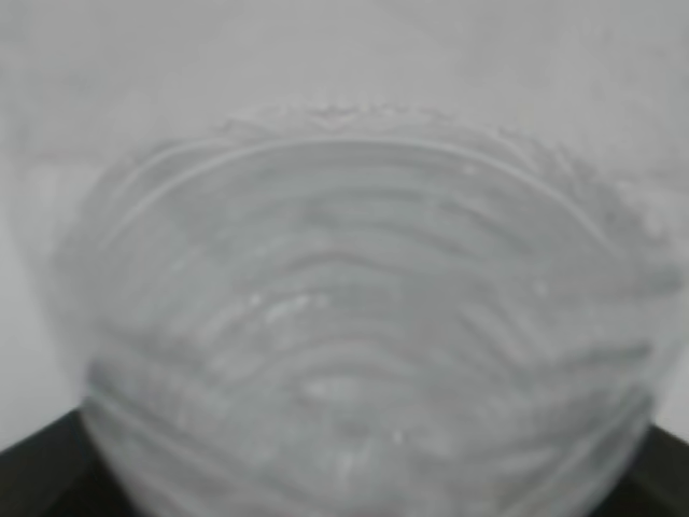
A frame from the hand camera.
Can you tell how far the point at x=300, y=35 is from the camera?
approximately 331 mm
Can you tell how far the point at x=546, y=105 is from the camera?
approximately 349 mm
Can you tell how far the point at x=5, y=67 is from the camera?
approximately 348 mm
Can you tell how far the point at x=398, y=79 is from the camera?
approximately 343 mm
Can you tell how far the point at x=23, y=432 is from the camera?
approximately 191 mm
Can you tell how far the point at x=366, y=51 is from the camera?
approximately 335 mm
